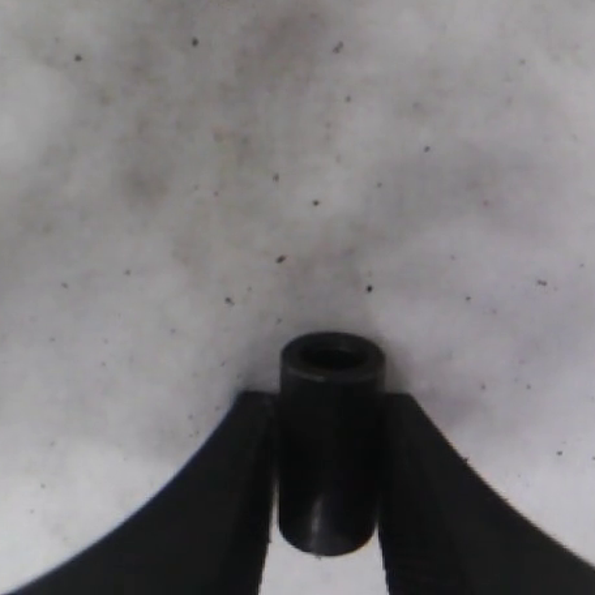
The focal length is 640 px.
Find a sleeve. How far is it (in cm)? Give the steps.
Location: (330, 458)
Edge pixels: (330, 332), (330, 556)
Apparent span = 556 - 332 = 224 px
True span ≈ 3.7 cm
Distance from the camera = focal length * true span / apparent span = 640 * 3.7 / 224 = 10.6 cm
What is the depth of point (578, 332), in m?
0.120
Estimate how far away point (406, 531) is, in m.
0.091
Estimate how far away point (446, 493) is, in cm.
8.1
